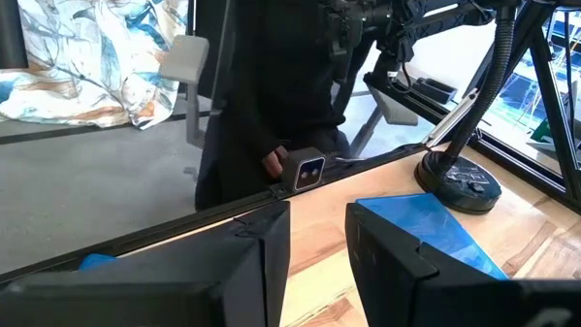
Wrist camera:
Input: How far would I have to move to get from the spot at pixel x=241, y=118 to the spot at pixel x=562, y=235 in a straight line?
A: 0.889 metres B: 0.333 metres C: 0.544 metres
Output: C
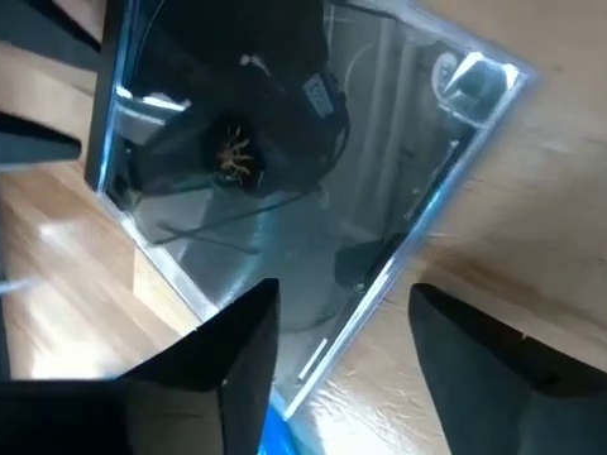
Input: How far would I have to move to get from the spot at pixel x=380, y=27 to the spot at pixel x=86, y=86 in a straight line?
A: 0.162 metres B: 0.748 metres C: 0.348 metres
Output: A
